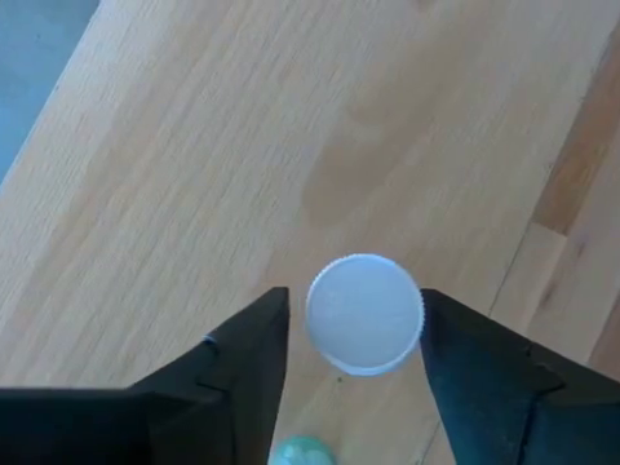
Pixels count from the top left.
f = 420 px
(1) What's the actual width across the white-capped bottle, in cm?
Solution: Best guess: 2.6 cm.
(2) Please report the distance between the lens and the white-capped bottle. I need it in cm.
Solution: Close to 9.2 cm.
